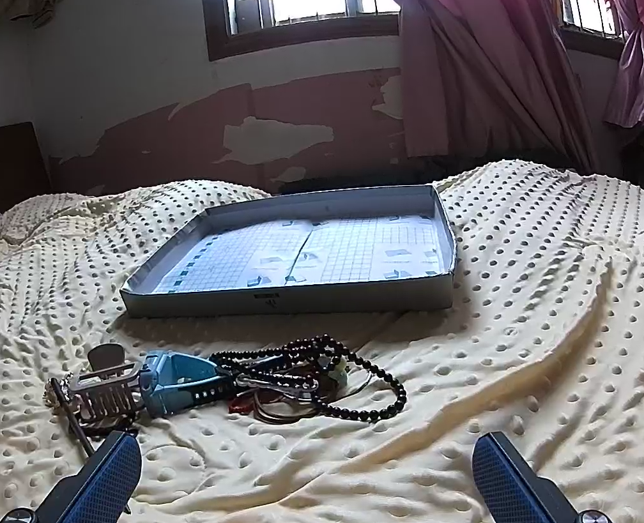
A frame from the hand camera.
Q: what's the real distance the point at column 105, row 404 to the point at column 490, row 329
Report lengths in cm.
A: About 30 cm.
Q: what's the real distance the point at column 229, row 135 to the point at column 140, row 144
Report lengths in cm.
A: About 37 cm.
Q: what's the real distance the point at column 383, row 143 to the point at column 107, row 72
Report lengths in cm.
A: About 109 cm.
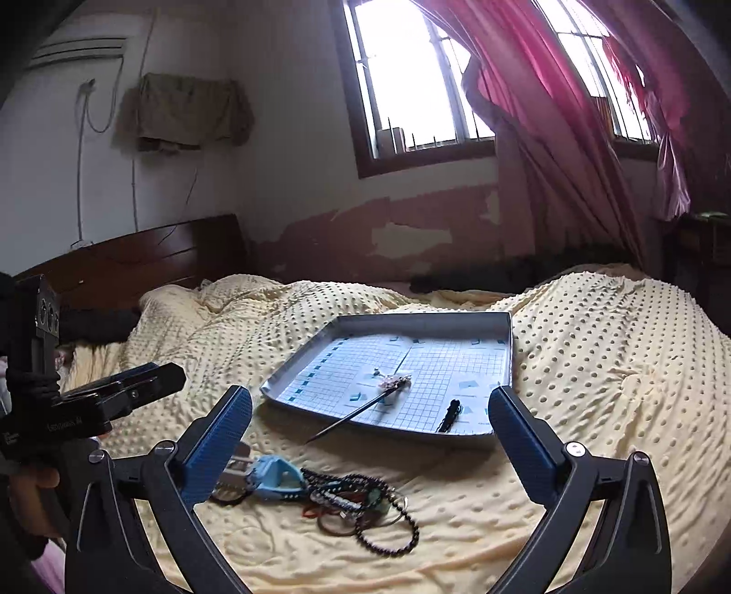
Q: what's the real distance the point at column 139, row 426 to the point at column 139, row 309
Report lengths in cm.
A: About 73 cm.
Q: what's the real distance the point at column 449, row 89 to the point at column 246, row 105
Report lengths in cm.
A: About 125 cm.
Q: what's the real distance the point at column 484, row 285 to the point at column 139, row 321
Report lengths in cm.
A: About 128 cm.
